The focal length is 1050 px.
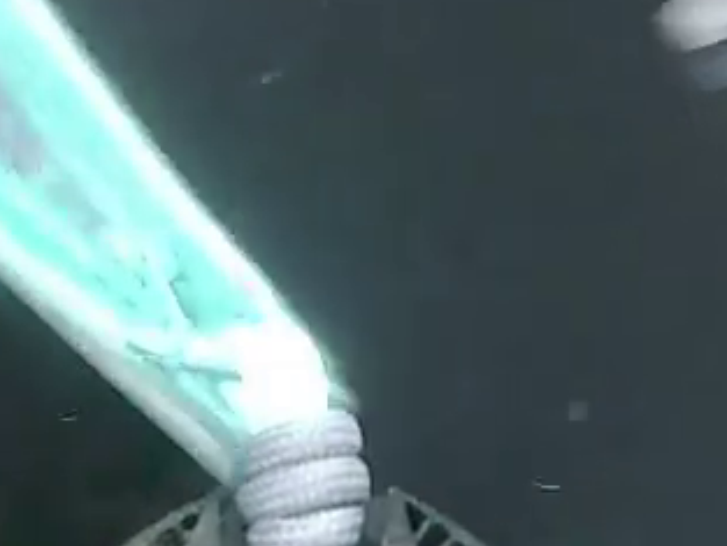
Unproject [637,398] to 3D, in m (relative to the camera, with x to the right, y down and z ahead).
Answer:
(0.116, 0.053, 0.442)

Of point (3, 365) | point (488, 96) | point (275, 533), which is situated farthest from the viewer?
point (488, 96)

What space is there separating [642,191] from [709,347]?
0.076m

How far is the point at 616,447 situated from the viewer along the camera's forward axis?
430 mm

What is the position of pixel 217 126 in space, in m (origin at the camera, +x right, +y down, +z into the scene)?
(-0.056, -0.055, 0.408)

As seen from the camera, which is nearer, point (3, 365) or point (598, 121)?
point (3, 365)

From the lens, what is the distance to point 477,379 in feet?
1.363

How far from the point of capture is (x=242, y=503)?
122 millimetres

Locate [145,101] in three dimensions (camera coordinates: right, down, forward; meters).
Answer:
(-0.081, -0.064, 0.400)

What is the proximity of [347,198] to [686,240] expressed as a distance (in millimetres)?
166

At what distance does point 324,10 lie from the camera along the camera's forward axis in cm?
44.5

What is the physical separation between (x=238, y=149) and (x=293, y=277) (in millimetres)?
54

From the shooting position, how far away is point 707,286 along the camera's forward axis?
0.478 m

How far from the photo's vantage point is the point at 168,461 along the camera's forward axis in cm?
35.4

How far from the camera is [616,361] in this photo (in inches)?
17.50

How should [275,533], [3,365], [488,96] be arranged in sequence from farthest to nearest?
[488,96], [3,365], [275,533]

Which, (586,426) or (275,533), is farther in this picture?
(586,426)

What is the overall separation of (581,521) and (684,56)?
0.789ft

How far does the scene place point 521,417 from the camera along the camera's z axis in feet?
1.370

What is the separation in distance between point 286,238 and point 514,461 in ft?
0.408

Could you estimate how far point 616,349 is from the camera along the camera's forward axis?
446mm

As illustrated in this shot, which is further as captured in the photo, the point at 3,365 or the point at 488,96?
the point at 488,96

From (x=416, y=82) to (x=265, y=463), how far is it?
1.129ft
